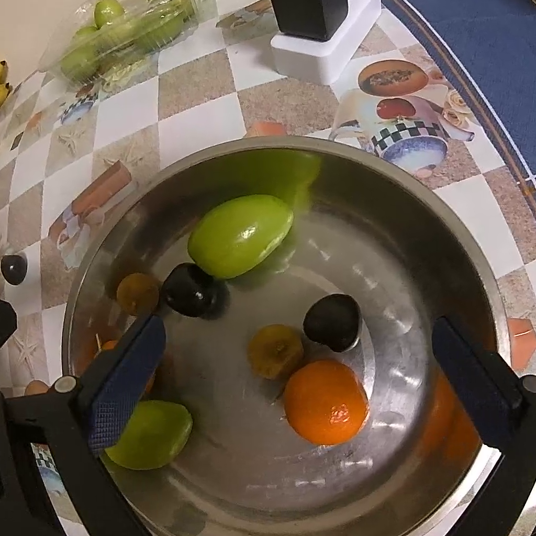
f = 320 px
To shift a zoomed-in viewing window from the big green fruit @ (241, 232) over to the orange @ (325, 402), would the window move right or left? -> right
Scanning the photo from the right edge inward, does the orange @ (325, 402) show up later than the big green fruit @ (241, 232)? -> no
